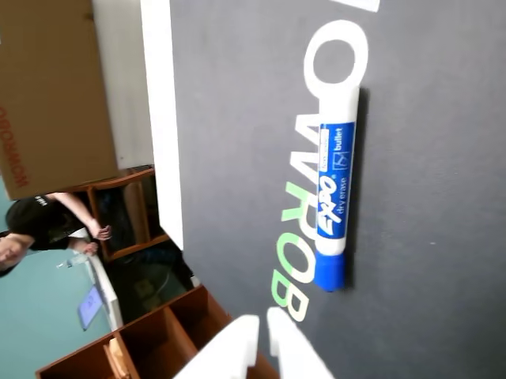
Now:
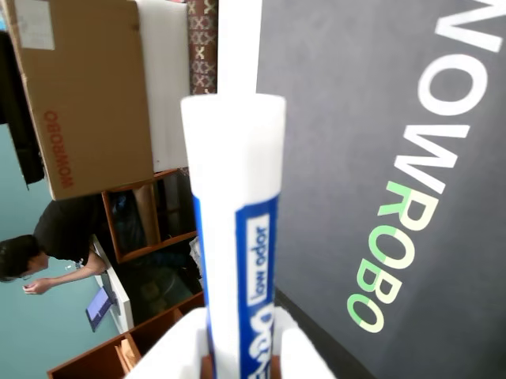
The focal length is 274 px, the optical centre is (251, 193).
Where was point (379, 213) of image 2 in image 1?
[282, 218]
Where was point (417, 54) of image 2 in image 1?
[298, 27]
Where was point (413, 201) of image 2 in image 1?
[309, 206]
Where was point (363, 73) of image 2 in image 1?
[254, 55]
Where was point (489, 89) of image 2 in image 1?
[369, 65]
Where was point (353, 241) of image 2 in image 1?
[265, 249]
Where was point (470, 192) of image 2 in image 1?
[359, 196]
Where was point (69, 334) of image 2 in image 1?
[62, 331]
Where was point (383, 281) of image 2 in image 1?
[293, 296]
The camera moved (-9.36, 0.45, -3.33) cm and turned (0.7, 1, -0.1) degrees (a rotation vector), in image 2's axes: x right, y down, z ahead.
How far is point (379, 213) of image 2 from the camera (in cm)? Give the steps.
Same point in image 1: (282, 218)
Lens distortion: small
With the camera's turn undone = (282, 218) rotated by (-0.7, -1, 0.1) degrees = (277, 221)
Disparity in x = 277 − 379 = -102 px
Pixels from centre = 277 − 251 = 26 px
Depth = (focal length × move right − pixels from centre × move ahead) ÷ disparity = (274 × (-9.36) − 26 × (-3.33)) ÷ (-102) = (-2564.64 − (-86.58)) ÷ (-102) = -2478.06 ÷ (-102) = 24.3 cm
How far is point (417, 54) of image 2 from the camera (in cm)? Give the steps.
Same point in image 1: (298, 27)
Lens distortion: small
With the camera's turn undone = (298, 27) rotated by (-0.7, -1, 0.1) degrees = (293, 32)
Disparity in x = 293 − 417 = -124 px
Pixels from centre = 293 − 251 = 42 px
Depth = (focal length × move right − pixels from centre × move ahead) ÷ disparity = (274 × (-9.36) − 42 × (-3.33)) ÷ (-124) = (-2564.64 − (-139.86)) ÷ (-124) = -2424.78 ÷ (-124) = 19.6 cm
